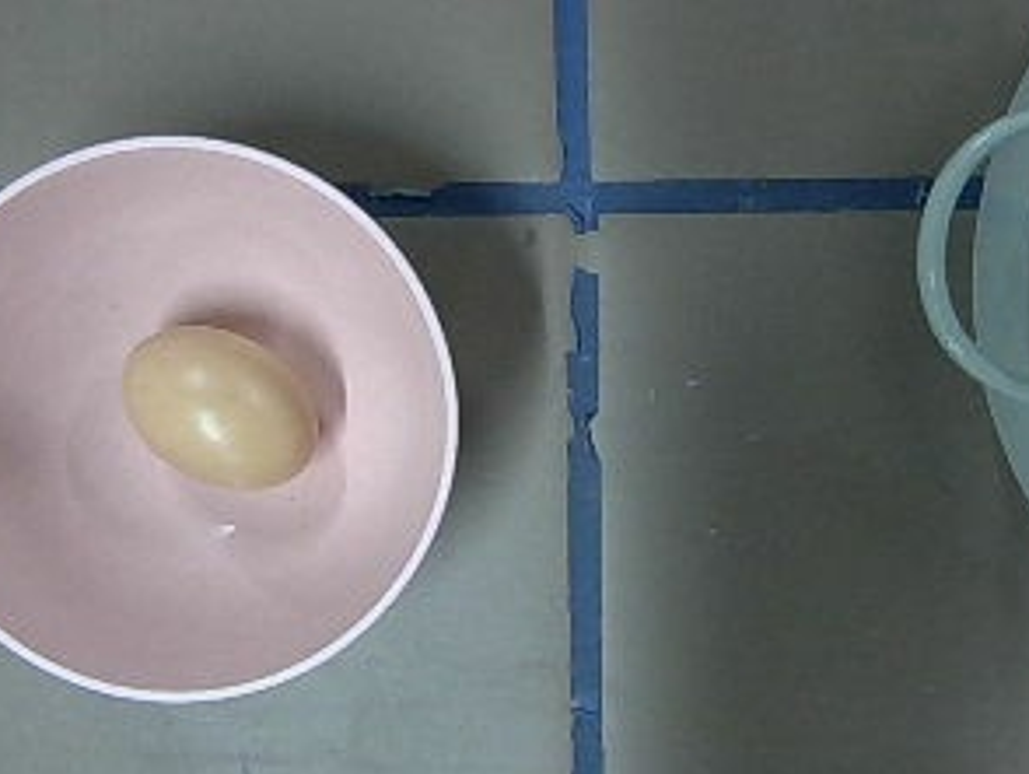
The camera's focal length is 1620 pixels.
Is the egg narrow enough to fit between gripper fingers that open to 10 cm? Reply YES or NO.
YES
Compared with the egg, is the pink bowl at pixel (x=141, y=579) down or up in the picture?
down
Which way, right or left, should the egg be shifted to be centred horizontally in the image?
right
